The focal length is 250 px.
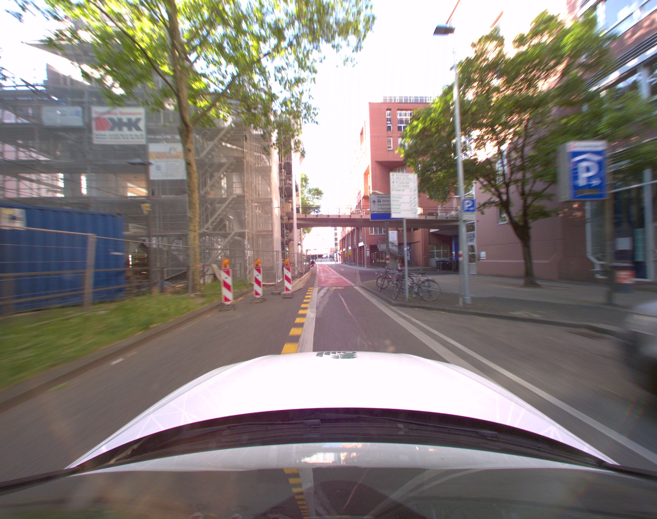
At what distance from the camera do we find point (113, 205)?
49.6 ft

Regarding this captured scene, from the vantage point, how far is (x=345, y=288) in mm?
13096

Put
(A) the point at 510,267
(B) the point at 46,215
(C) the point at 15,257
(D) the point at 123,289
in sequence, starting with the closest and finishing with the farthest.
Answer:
(C) the point at 15,257, (B) the point at 46,215, (D) the point at 123,289, (A) the point at 510,267

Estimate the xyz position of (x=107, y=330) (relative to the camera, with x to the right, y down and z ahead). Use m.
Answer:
(-4.45, 1.41, 4.84)

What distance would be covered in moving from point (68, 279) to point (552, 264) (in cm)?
1910

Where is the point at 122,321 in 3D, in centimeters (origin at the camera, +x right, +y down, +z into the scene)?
(-459, 137, 535)

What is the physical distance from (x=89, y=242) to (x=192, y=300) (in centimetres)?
308

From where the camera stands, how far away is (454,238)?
32.3 meters

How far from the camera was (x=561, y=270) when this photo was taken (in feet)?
39.4

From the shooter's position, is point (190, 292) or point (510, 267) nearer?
point (190, 292)

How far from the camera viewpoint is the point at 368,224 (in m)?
24.5

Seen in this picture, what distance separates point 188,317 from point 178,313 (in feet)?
1.47

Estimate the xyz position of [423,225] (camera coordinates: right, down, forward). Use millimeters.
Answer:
(9128, -3212, 24812)

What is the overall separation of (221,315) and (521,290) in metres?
11.4

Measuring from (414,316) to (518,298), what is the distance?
173 inches

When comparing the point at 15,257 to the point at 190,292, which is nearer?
the point at 15,257

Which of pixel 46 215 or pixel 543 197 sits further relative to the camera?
pixel 543 197

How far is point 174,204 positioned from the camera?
44.1 ft

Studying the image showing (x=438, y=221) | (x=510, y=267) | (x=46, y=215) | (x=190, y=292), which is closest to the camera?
(x=46, y=215)

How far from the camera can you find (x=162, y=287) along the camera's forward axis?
9561mm

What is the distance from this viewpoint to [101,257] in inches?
277

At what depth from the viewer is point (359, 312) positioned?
23.7ft

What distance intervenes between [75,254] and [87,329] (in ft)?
10.4
